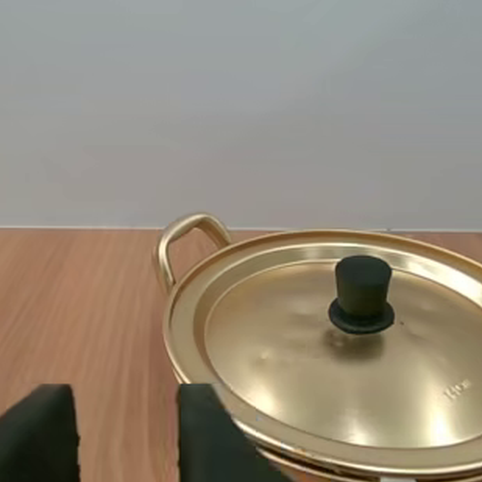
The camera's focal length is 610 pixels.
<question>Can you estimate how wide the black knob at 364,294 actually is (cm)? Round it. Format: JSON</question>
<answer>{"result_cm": 2}</answer>
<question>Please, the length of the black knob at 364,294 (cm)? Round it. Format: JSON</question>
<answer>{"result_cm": 3}</answer>
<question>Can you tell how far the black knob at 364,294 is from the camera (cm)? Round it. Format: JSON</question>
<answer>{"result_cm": 24}</answer>
